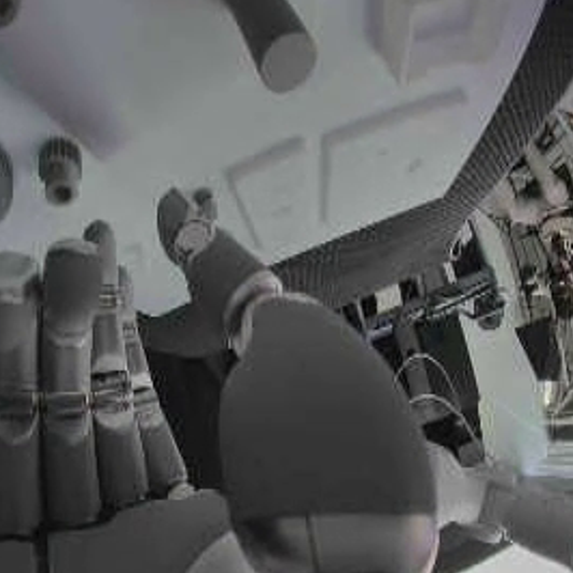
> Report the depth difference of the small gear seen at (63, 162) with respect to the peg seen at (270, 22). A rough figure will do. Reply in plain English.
The gap is 0.03 m.
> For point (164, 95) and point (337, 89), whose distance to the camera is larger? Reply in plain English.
It would be point (337, 89).
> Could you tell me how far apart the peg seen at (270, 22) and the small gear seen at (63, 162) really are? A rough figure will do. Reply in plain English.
It's about 0.10 m.
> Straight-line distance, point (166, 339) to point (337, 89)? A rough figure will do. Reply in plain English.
Around 0.44 m, point to point.
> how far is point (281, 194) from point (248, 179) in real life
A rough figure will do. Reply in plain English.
Looks like 0.03 m.
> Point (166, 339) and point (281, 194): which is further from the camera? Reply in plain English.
It would be point (166, 339).
